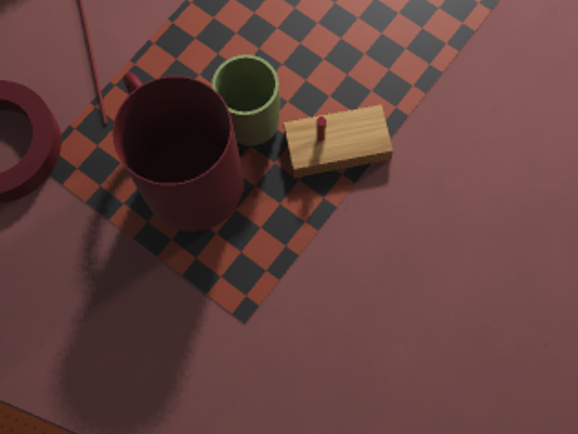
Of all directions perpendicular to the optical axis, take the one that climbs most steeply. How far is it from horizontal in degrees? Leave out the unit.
18
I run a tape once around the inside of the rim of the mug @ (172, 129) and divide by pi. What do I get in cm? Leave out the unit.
9.1
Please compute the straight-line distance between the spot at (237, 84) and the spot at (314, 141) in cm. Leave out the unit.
8.9
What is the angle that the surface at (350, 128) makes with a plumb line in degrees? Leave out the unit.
90
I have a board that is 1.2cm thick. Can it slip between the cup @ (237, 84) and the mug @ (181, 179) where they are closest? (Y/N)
N
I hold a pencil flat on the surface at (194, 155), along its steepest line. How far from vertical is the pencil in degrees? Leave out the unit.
90
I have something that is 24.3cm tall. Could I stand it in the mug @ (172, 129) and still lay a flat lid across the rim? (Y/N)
N
